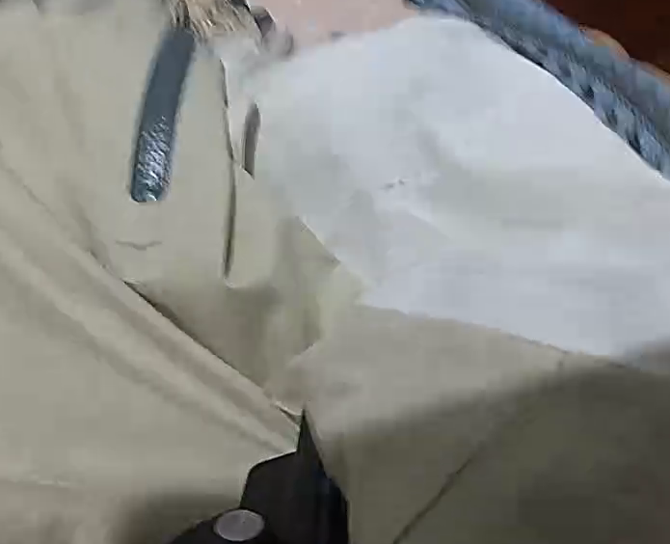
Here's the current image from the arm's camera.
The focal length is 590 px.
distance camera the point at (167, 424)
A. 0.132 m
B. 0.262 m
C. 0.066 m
A. 0.132 m
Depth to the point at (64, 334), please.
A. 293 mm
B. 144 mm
B. 144 mm
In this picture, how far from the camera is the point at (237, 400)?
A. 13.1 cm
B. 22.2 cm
A. 13.1 cm
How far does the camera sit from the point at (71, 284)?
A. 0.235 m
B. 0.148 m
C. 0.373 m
B. 0.148 m
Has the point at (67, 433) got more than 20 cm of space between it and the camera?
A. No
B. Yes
A. No
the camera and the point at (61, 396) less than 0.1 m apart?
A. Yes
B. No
B. No
